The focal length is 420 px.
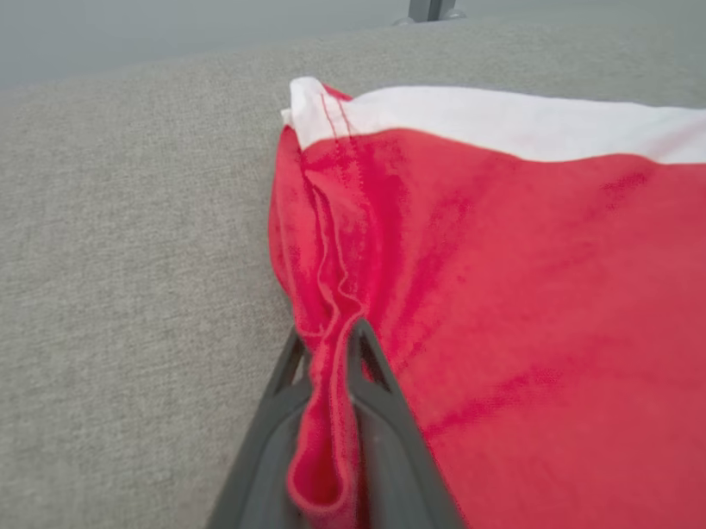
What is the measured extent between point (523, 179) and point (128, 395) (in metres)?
0.139

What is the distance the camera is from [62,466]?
0.098 meters

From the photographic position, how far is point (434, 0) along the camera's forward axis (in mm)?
552

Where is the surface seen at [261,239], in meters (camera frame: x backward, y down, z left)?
(-0.144, -0.008, 0.031)

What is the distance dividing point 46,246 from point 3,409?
0.059m

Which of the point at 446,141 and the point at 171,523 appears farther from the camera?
the point at 446,141

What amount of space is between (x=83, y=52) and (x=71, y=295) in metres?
0.453

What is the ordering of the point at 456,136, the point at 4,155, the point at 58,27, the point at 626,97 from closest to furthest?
1. the point at 456,136
2. the point at 4,155
3. the point at 626,97
4. the point at 58,27

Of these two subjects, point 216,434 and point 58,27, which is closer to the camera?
point 216,434

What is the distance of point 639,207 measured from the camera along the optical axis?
14.0 centimetres

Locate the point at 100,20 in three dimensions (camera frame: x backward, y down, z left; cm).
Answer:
(-44.1, -25.6, 26.3)

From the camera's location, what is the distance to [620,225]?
135mm

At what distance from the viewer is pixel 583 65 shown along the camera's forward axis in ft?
0.753

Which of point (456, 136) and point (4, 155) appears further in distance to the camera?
point (4, 155)

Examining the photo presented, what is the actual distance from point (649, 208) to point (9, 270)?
214 mm

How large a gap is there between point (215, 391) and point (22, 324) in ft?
0.220

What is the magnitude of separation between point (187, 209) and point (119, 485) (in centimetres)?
9.3

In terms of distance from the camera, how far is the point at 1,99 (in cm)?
20.8

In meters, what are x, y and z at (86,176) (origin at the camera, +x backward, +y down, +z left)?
(-0.166, -0.035, 0.106)

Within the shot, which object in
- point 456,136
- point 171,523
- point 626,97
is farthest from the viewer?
point 626,97

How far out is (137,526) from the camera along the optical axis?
0.298 ft

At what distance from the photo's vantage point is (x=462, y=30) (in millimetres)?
261

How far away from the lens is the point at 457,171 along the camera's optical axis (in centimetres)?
14.3
